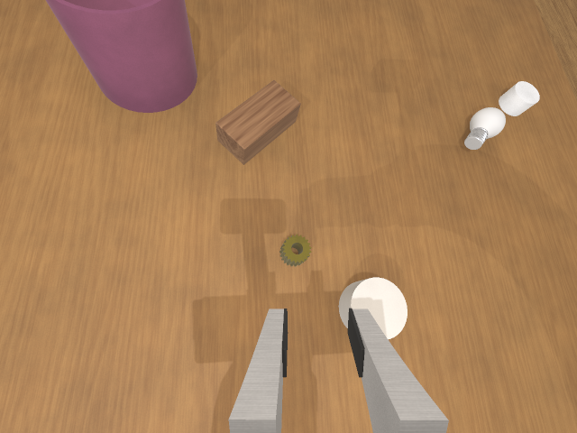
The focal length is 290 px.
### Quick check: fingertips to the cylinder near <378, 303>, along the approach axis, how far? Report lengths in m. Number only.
0.078

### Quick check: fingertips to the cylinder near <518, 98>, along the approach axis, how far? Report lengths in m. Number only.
0.245

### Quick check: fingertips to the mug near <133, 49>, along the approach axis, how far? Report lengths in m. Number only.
0.121

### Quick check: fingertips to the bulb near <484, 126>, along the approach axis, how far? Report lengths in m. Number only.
0.205

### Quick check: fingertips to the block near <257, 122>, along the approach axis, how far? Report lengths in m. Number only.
0.152

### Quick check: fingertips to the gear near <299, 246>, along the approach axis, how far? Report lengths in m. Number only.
0.109

